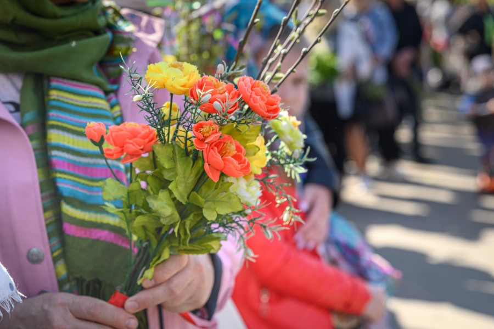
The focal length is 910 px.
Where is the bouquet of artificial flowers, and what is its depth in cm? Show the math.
Location: (196, 163)
Edge pixels: (110, 300), (260, 81)
Apparent span = sqrt((260 - 110)**2 + (300 - 81)**2) = 265 px
Actual span ~ 33.7 cm
Distance from the camera = focal length * actual span / apparent span = 910 * 33.7 / 265 = 115.7 cm
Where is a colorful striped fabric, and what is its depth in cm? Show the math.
Location: (84, 181)
Edge pixels: (71, 81), (100, 296)
Apparent span = sqrt((100 - 71)**2 + (296 - 81)**2) = 217 px
Actual span ~ 30.6 cm
Distance from the camera = focal length * actual span / apparent span = 910 * 30.6 / 217 = 128.3 cm
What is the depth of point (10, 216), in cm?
123.3
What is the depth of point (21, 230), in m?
1.233
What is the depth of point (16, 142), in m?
1.244
